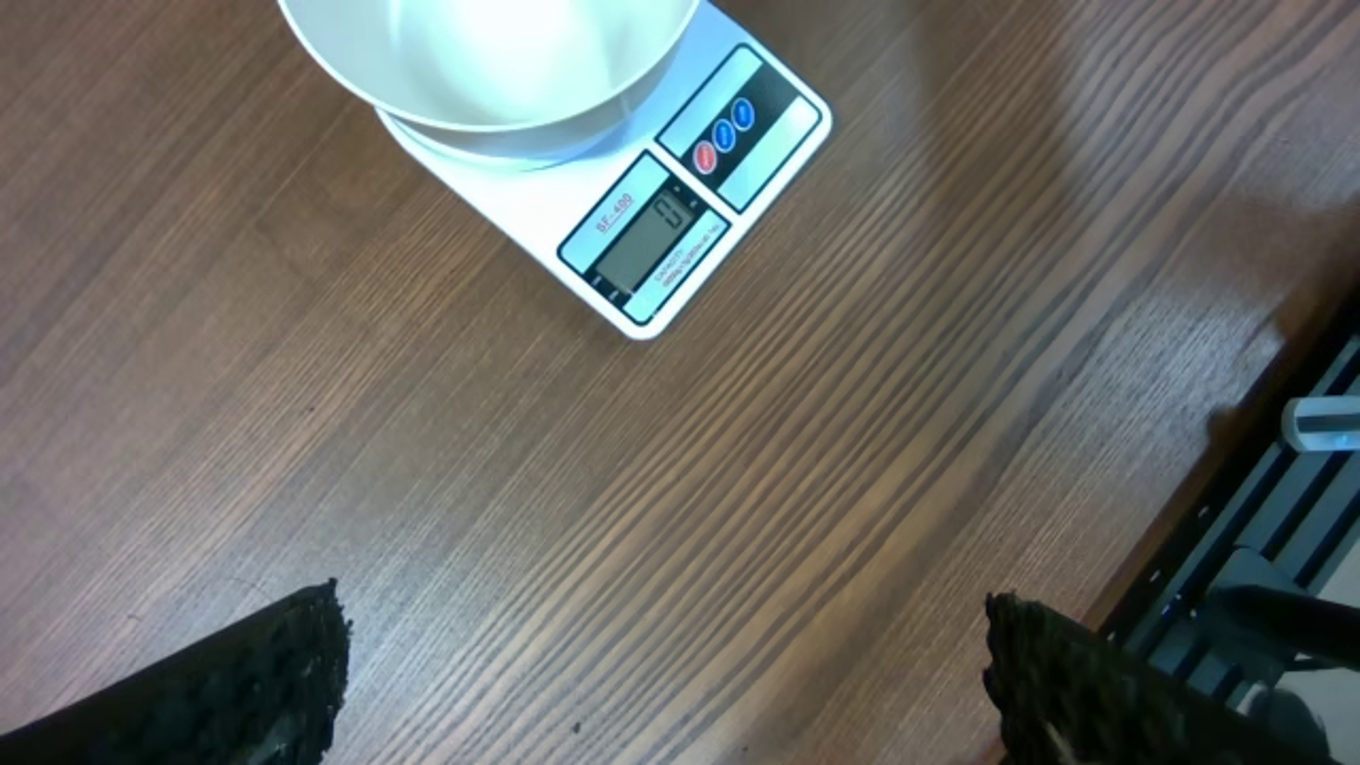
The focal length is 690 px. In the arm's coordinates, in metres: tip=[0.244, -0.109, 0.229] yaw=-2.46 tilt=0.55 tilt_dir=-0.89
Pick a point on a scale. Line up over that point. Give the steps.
Scale: at (630, 215)
Where the gripper would land: (683, 502)
Gap right in the image: about -0.025 m
Gap up in the image: about 0.135 m
Image right, in the arm's axes = (cos(yaw), sin(yaw)) = (cos(-2.46), sin(-2.46)) = (-0.777, -0.630)
Image up, in the arm's axes = (-sin(yaw), cos(yaw)) = (0.630, -0.777)
Move = gap right * image right + gap up * image up = -0.025 * (-0.777, -0.630) + 0.135 * (0.630, -0.777) = (0.104, -0.089) m
Goal = tip + move = (0.244, -0.109) + (0.104, -0.089) = (0.348, -0.198) m
Distance to move = sqrt(0.104^2 + (-0.089)^2) = 0.137 m
Lined up before the move (within 0.02 m)? 0.137 >= 0.02, so no
